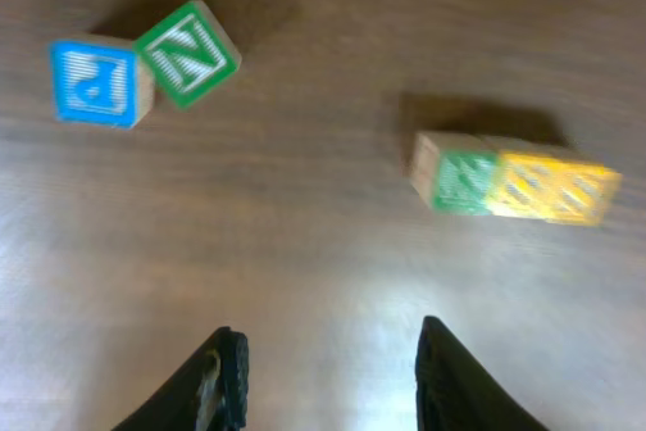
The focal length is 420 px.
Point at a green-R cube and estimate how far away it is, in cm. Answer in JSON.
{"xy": [186, 50], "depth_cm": 16.6}
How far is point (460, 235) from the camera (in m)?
0.257
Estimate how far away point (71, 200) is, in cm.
22.0
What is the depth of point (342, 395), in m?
0.309
